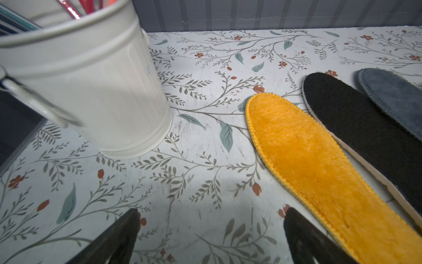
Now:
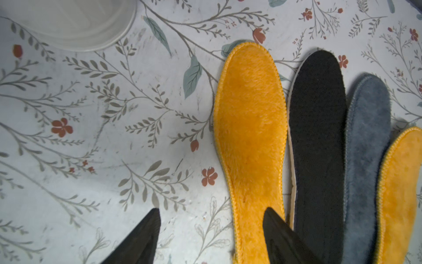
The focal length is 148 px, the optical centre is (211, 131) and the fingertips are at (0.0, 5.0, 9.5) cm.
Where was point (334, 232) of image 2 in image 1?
out of view
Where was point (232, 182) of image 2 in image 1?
[318, 209]
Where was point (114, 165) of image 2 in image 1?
[190, 243]
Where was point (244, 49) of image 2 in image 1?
[255, 99]
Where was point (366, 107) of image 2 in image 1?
[383, 88]
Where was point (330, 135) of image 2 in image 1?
[374, 122]
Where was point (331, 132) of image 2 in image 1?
[372, 119]
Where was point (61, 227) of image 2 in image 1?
out of view
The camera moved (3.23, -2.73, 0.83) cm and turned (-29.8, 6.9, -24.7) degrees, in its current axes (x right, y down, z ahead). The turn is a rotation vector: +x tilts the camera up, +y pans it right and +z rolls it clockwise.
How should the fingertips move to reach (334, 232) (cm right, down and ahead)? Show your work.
Match in image 1: out of view, so can't triangulate
Depth by eye ≈ 15.8 cm
Right of the camera ≈ 13.3 cm
Down from the camera ≈ 10.1 cm
Offset = (right, down, depth) − fingertips = (13.3, 10.1, 15.8) − (0.0, 5.0, 9.5) = (13.3, 5.1, 6.3) cm
Would the fingertips close on that exact spot? no
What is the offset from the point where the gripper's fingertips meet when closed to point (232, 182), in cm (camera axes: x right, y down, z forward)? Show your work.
Match in image 1: (318, 209)
Lens distortion: small
Corrected for the turn = (318, 209) rotated by (29.8, -6.9, 24.7) degrees = (261, 151)
Shift in y = 151 − 182 = -31 px
Pixels from centre = 151 − 131 = 20 px
Depth = (focal length × move down − pixels from centre × move ahead) ÷ shift = (148 × (-2.73) − 20 × 0.83) ÷ (-31) = (-404.04 − 16.6) ÷ (-31) = -420.64 ÷ (-31) = 13.6 cm
Right of the camera ≈ 2.0 cm
Down from the camera ≈ 4.3 cm
Offset = (right, down, depth) − fingertips = (2.0, 4.3, 13.6) − (0.0, 5.0, 9.5) = (2.0, -0.7, 4.1) cm
Would the fingertips close on that exact spot? no
